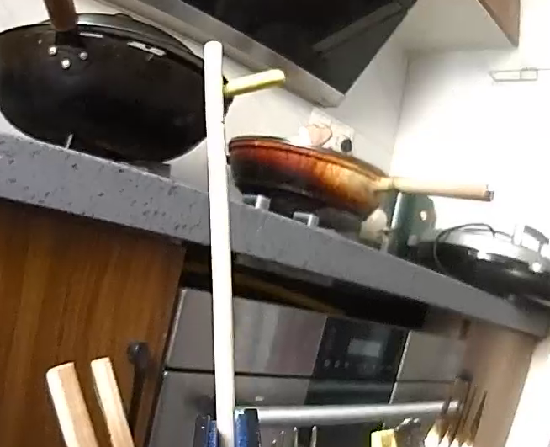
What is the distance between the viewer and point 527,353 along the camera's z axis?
1110 millimetres

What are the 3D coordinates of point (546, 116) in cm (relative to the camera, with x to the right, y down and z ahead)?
(72.2, -30.6, 123.3)

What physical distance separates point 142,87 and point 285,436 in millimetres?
433

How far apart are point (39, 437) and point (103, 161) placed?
0.23m

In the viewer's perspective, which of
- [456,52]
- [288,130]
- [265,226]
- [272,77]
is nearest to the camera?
[265,226]

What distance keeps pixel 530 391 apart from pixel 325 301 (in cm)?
77.1

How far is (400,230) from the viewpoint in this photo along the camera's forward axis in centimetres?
129.8

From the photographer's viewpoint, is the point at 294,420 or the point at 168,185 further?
the point at 294,420

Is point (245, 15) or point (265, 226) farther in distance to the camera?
point (245, 15)

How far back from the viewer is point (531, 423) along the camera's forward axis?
3.563ft

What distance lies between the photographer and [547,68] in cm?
125.5

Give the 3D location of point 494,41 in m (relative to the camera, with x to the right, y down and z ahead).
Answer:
(0.644, -0.548, 1.363)

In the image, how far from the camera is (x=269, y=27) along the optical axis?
110.4 centimetres

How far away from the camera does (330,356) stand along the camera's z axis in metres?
0.60

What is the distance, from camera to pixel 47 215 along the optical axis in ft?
1.18

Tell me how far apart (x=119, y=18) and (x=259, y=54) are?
57.4 centimetres

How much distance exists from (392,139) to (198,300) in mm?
1254

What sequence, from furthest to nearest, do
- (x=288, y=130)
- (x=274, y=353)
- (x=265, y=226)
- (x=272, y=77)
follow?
(x=288, y=130) → (x=272, y=77) → (x=274, y=353) → (x=265, y=226)

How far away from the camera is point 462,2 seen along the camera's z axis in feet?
4.02

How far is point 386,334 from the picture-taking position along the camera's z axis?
0.68 meters

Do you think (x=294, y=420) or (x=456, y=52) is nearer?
(x=294, y=420)

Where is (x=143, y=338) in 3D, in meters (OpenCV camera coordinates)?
(-0.113, 0.098, 0.426)

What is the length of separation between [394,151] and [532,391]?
0.82 m
